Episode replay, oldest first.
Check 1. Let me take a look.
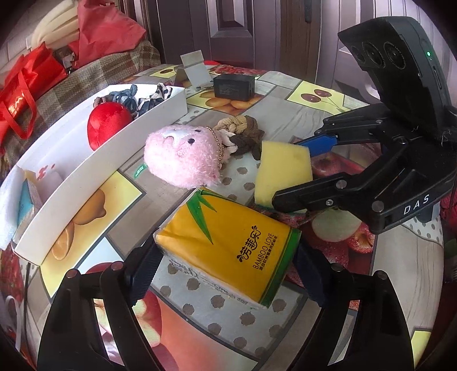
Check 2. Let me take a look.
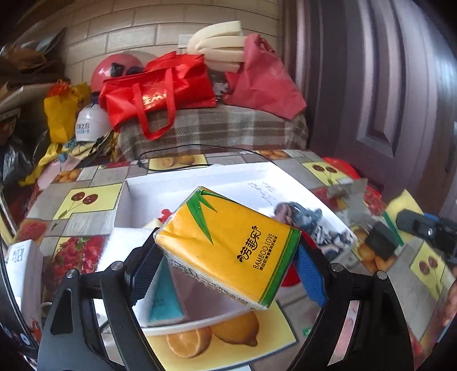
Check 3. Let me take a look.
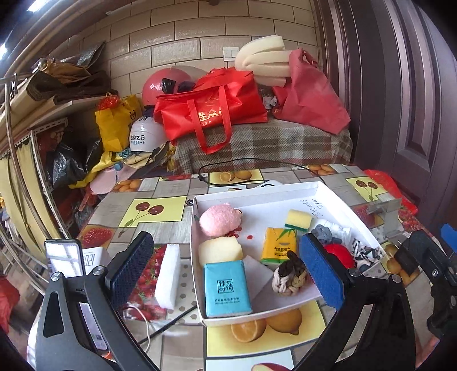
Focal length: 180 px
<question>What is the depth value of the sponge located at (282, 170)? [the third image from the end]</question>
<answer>124 millimeters</answer>
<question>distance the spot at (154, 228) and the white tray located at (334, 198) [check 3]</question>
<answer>396 millimeters</answer>
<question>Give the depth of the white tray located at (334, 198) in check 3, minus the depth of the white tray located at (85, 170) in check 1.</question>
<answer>202 millimeters</answer>
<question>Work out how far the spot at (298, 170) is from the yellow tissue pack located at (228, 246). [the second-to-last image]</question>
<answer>414 millimeters</answer>
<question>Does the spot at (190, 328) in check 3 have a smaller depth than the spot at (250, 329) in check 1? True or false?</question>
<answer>false</answer>
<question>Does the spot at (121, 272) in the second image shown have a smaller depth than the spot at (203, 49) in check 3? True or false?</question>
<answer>true</answer>
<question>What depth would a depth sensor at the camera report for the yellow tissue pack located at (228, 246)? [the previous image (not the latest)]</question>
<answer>87 millimeters</answer>
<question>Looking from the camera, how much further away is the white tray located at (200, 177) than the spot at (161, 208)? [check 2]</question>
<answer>49 millimeters</answer>
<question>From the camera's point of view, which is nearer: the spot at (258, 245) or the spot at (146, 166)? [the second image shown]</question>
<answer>the spot at (258, 245)</answer>
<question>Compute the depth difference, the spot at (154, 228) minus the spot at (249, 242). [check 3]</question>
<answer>50 millimeters</answer>
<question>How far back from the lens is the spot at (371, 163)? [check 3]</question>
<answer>631 millimeters</answer>
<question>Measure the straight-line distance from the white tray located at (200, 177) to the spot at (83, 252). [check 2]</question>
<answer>244 millimeters</answer>
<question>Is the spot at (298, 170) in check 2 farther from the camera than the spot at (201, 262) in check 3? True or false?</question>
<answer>true</answer>
